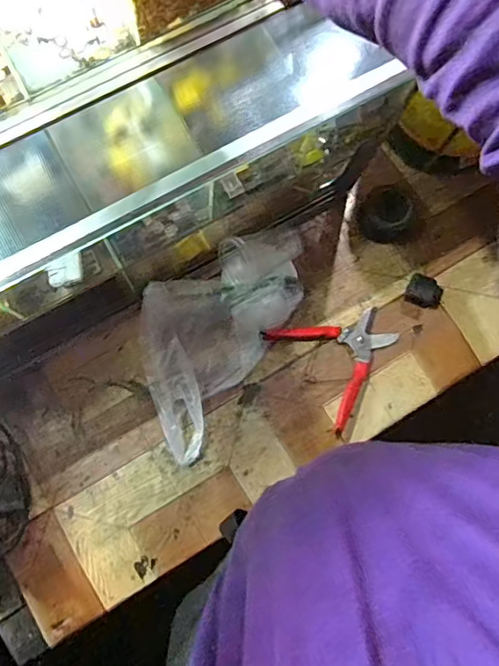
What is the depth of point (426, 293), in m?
0.64
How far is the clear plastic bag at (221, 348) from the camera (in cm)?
62.4
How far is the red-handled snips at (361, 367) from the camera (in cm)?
63.1
